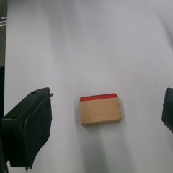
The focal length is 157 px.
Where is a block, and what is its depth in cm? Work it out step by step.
Location: (100, 109)
Opposite edges: (80, 111), (120, 107)
Size in pixels = sqrt((120 - 80)^2 + (111 - 107)^2) = 40 px
Actual size ≈ 3.5 cm
Distance from the camera = focal length * actual size / size in pixels = 157 * 3.5 / 40 = 13.7 cm
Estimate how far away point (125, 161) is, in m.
0.134
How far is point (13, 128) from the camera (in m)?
0.062
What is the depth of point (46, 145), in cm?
14.2
